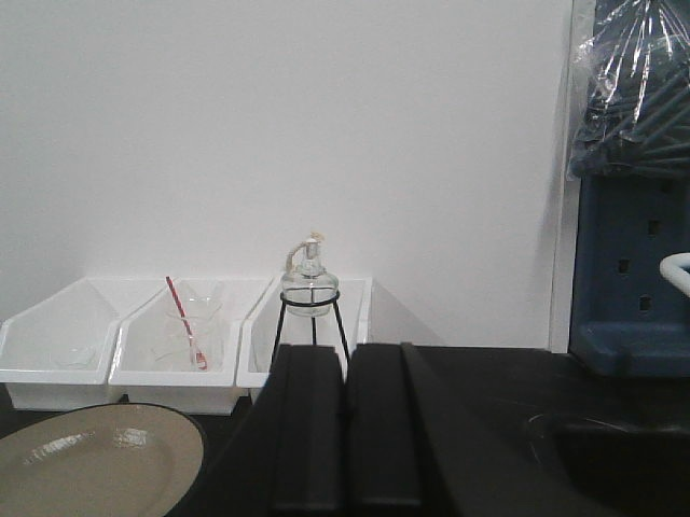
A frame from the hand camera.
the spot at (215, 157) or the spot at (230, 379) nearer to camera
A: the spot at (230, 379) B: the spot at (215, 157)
A

